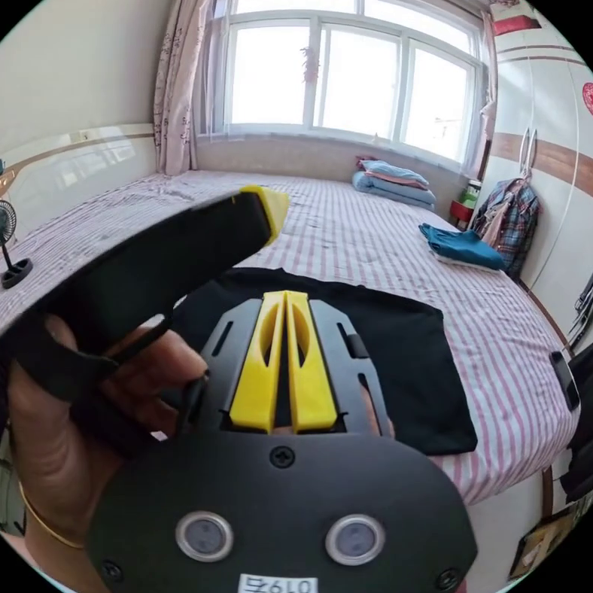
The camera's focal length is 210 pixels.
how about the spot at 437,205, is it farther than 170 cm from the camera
yes
